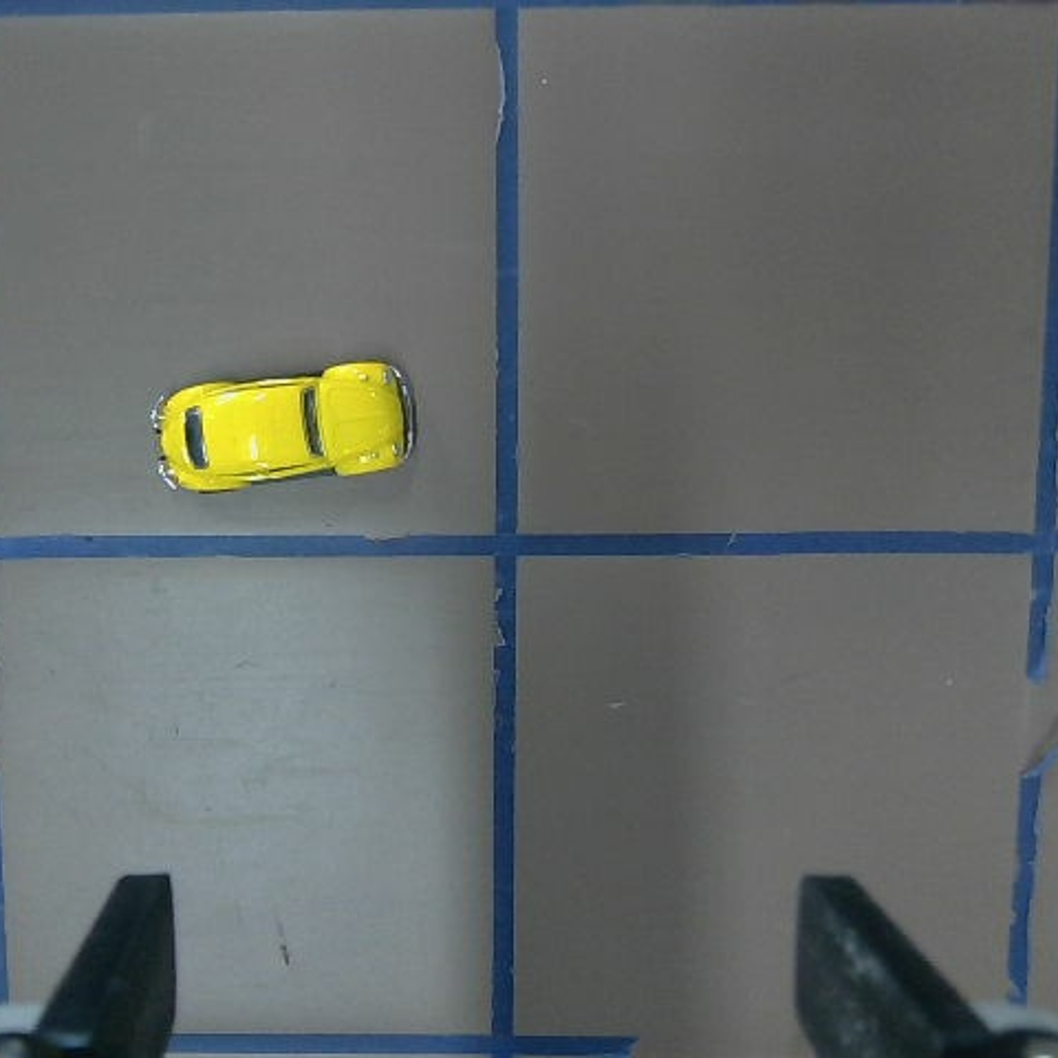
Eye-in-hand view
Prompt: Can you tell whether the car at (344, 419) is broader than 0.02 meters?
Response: yes

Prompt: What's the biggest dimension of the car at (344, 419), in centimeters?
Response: roughly 11.3 centimeters

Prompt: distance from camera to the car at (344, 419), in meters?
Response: roughly 0.430 meters

